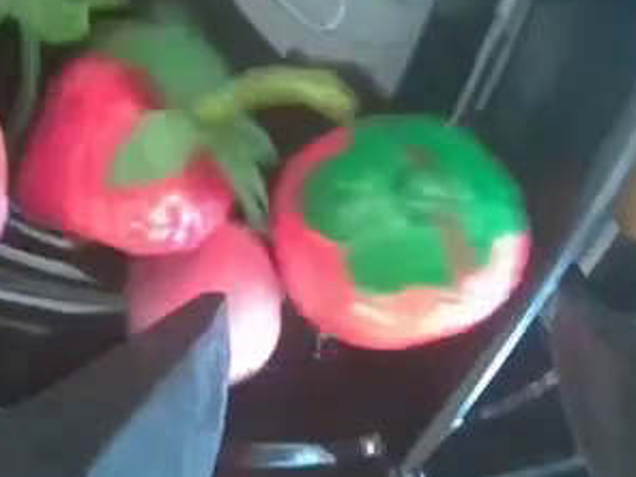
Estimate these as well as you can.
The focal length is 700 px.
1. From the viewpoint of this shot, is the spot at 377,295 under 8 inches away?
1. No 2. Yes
2
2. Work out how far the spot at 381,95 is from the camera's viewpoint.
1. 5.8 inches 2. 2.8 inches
1
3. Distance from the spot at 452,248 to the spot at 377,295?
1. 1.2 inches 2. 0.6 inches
2
